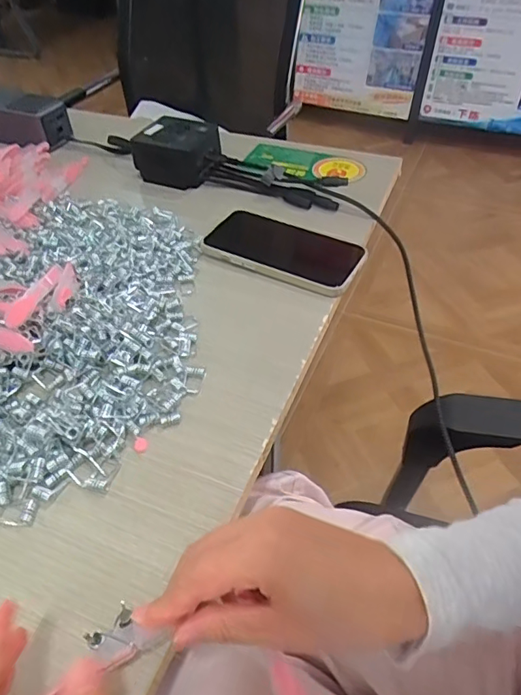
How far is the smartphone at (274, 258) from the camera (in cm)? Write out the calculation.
Opposite edges: (212, 229), (355, 275)
Physical span across the view ≈ 14.1 cm
Span in the image = √((355 − 212)² + (275 − 229)²) = 150 px
Focal length ≈ 510 px
Distance from the camera = focal length × physical span / span in the image = 510 × 14.1 / 150 = 47.9 cm
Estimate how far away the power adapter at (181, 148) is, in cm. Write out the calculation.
Opposite edges: (130, 151), (221, 151)
Physical span across the view ≈ 10.4 cm
Span in the image = 221 − 130 = 91 px
Distance from the camera = focal length × physical span / span in the image = 510 × 10.4 / 91 = 58.3 cm
